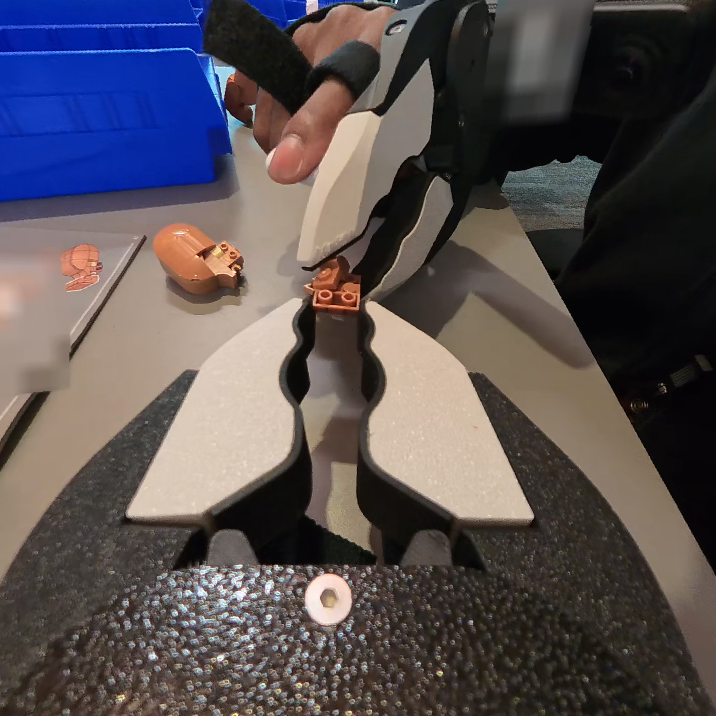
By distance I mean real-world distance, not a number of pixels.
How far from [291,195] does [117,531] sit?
32.1 cm

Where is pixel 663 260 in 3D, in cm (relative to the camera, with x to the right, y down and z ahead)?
(16.7, -5.4, 22.0)

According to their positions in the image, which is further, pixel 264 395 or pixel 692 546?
pixel 692 546

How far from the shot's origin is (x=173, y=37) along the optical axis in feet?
1.250

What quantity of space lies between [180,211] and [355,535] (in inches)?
11.01

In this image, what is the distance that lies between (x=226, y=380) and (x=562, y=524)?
2.82 inches

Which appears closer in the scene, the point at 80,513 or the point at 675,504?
the point at 80,513

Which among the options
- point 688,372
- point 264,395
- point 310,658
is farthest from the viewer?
point 688,372

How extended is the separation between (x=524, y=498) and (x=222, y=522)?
0.167 ft

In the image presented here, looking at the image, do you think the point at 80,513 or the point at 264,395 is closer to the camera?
the point at 80,513

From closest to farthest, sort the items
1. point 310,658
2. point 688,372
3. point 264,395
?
point 310,658 < point 264,395 < point 688,372

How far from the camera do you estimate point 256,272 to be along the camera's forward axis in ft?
0.860

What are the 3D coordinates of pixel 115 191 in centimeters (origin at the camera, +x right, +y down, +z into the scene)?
(-21.2, -14.5, 31.2)

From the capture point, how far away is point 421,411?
0.084m

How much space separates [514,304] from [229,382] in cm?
22.5

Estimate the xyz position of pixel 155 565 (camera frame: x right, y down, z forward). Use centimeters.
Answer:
(-3.0, 3.0, 5.6)

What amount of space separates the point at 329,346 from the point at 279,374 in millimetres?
137

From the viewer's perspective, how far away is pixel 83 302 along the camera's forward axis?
0.747 feet

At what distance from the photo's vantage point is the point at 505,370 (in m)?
0.228

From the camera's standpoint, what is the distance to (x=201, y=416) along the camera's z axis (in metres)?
0.079

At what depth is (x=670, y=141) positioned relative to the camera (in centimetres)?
21.7

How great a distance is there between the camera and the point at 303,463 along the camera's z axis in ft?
0.249

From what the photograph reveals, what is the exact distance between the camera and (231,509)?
2.50 inches
